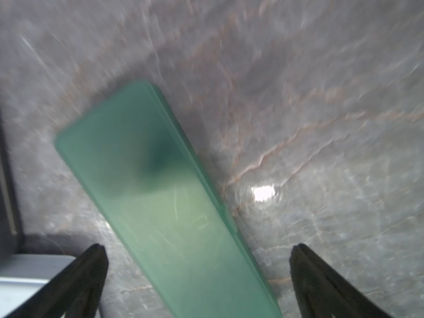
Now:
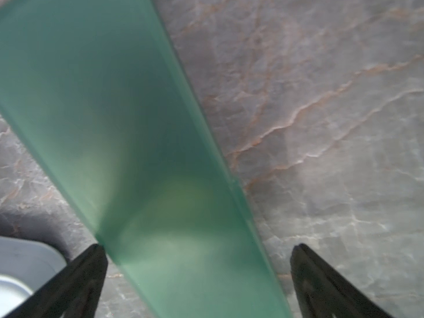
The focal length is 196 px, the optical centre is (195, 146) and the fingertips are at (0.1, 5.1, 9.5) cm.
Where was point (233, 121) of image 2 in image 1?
[220, 165]
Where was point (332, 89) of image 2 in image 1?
[284, 140]
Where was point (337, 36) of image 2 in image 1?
[281, 109]
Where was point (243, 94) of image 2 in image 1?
[225, 147]
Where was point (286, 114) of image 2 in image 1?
[255, 158]
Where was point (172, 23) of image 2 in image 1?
[175, 108]
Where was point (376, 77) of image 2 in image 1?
[311, 132]
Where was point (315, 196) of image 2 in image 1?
[285, 214]
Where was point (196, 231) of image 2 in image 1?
[200, 246]
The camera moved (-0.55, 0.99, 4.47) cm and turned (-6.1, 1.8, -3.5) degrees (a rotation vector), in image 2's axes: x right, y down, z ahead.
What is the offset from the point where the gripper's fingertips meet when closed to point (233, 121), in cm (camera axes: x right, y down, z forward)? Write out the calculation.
Match in image 1: (220, 165)
Lens distortion: small, but non-square pixels can throw off triangulation
Estimated depth ≈ 9.5 cm
Right of the camera = (x − centre x) × depth ÷ focal length = (233 − 195) × 9.5 ÷ 196 = 1.8 cm
Down from the camera = (y − centre y) × depth ÷ focal length = (121 − 146) × 9.5 ÷ 196 = -1.2 cm
Offset = (right, down, depth) − fingertips = (1.8, -1.2, 9.5) − (0.1, 5.1, 9.5) = (1.7, -6.3, 0.0) cm
Is that point where the fingertips would close? no
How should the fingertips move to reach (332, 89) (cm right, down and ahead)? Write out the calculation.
Match in image 1: (284, 140)
Lens distortion: small
Without the rotation = (284, 140) rotated by (6.1, -1.8, 3.5) degrees = (278, 124)
Disparity in x = 278 − 332 = -54 px
Pixels from centre = 278 − 195 = 83 px
Depth = (focal length × move right − pixels from centre × move ahead) ÷ disparity = (196 × (-0.55) − 83 × 4.47) ÷ (-54) = (-107.8 − 371.01) ÷ (-54) = -478.81 ÷ (-54) = 8.9 cm
Right of the camera ≈ 6.2 cm
Down from the camera ≈ -2.4 cm
Offset = (right, down, depth) − fingertips = (6.2, -2.4, 8.9) − (0.1, 5.1, 9.5) = (6.1, -7.5, -0.6) cm
Is that point where the fingertips would close? no
